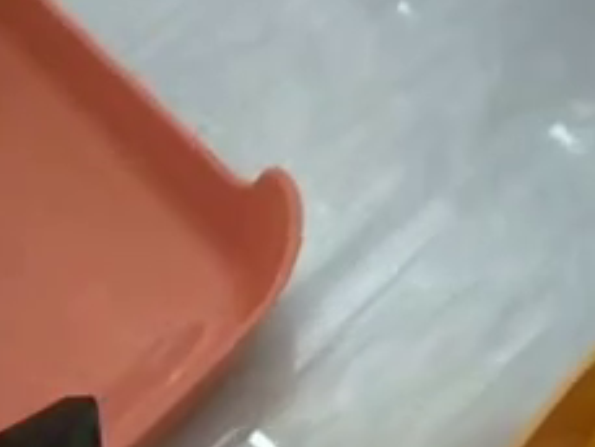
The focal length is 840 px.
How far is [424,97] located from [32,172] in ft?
0.494

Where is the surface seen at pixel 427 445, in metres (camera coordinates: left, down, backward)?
(-0.044, 0.076, -0.282)

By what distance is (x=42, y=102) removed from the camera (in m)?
0.322

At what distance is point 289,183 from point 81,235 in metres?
0.110

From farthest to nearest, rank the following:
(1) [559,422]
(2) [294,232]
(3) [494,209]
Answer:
1. (3) [494,209]
2. (1) [559,422]
3. (2) [294,232]

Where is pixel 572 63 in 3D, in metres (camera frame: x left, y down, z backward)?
(-0.107, -0.061, -0.335)

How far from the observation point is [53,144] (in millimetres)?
316

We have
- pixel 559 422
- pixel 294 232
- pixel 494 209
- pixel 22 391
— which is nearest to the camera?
pixel 294 232

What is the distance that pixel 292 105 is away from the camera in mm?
328

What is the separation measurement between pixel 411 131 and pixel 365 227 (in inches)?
1.69

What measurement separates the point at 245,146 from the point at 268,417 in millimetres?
102

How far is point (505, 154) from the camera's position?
1.053 ft

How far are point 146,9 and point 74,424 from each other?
0.272 m

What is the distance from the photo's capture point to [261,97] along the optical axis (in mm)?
328

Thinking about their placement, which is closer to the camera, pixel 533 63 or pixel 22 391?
pixel 22 391

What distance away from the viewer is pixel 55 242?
0.303 m

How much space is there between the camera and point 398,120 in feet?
1.068

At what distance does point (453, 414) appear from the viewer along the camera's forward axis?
0.286 metres

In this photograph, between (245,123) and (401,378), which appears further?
(245,123)

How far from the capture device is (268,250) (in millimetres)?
247

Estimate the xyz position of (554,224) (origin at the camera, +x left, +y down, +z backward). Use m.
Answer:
(-0.094, 0.001, -0.311)

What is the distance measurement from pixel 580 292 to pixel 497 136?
0.218 feet
